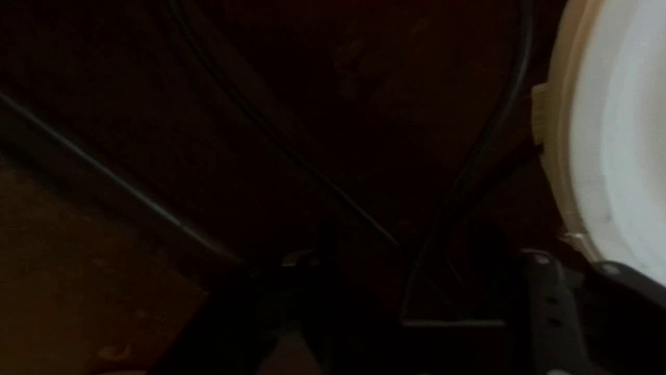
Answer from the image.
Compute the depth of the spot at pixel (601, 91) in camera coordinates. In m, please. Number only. 0.119
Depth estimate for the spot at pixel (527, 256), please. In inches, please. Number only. 5.0
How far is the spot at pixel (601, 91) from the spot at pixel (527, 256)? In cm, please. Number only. 5.7
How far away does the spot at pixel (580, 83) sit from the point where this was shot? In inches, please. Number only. 4.7
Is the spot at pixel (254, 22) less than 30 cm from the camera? yes
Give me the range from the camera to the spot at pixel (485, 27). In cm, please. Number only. 18.7
